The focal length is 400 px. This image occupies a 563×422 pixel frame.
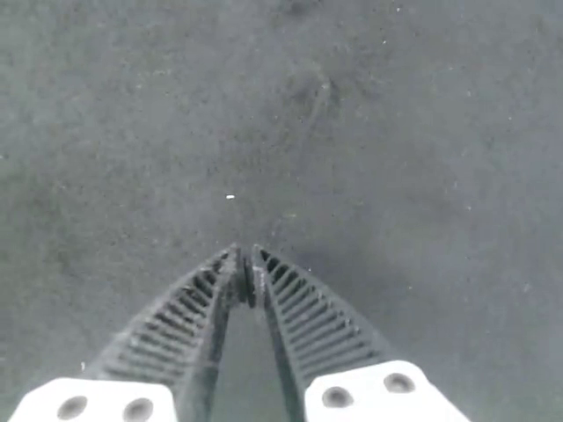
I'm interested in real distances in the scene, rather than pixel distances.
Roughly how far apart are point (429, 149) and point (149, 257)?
0.114 metres

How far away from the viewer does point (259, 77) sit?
0.148 meters

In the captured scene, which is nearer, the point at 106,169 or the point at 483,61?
the point at 106,169

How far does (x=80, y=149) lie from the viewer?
138 mm

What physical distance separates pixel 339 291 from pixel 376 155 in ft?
0.179

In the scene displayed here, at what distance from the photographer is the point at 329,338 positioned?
3.54 inches

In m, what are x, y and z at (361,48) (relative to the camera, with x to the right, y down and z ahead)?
(0.032, -0.061, 0.155)

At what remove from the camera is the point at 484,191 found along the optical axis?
0.162 m

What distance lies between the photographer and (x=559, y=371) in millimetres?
166

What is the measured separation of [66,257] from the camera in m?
0.137

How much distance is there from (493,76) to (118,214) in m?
0.156

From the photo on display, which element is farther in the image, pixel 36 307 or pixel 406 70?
pixel 406 70

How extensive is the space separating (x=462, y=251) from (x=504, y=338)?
4.0 centimetres

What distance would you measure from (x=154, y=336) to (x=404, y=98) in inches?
4.92

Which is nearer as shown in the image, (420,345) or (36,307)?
(36,307)

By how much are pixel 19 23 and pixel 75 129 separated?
41 mm

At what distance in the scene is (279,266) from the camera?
0.116m

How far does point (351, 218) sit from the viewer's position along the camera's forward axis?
0.502 feet

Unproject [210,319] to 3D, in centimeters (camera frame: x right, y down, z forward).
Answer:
(-1.6, 2.7, 9.7)

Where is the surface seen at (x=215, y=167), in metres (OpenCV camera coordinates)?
(-0.022, -0.014, 0.145)

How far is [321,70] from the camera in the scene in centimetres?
15.2
